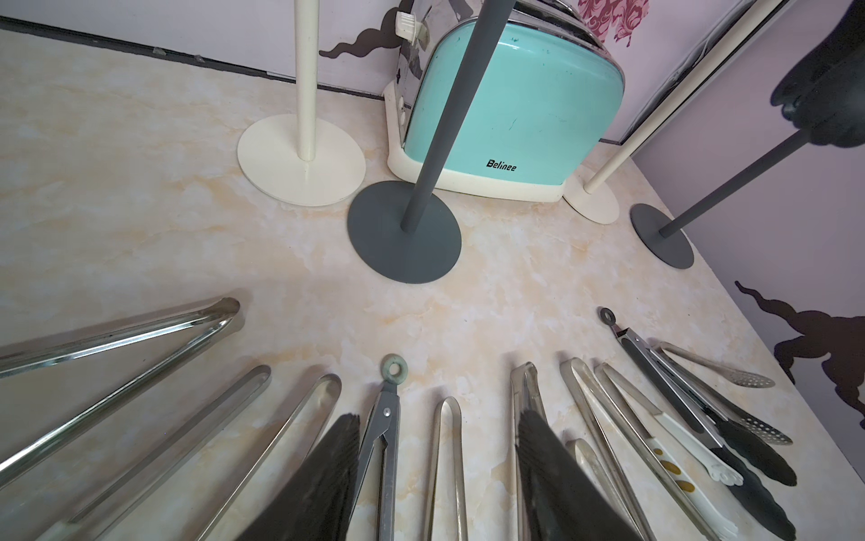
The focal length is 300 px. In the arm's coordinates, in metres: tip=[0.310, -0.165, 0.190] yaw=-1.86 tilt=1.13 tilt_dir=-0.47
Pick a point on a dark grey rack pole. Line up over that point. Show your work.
Dark grey rack pole: at (452, 117)
Going straight down, the gripper lands at: (356, 467)
Gap right in the picture ≈ 0.024 m
Gap up in the picture ≈ 0.217 m
Picture right, in the arm's axes = (cos(yaw), sin(yaw)) = (cos(-1.86), sin(-1.86)) = (-0.285, -0.958)
Picture up, in the arm's axes = (-sin(yaw), cos(yaw)) = (0.958, -0.285)
Move = gap right × picture right + gap up × picture up = 0.024 × (-0.285, -0.958) + 0.217 × (0.958, -0.285) = (0.201, -0.085) m
Target = tip + move = (0.310, -0.165) + (0.201, -0.085) = (0.511, -0.250) m
Length of the move = √(0.201² + (-0.085)²) = 0.218 m
Lined up to begin with (within 0.02 m)? 0.218 ≥ 0.02, so no
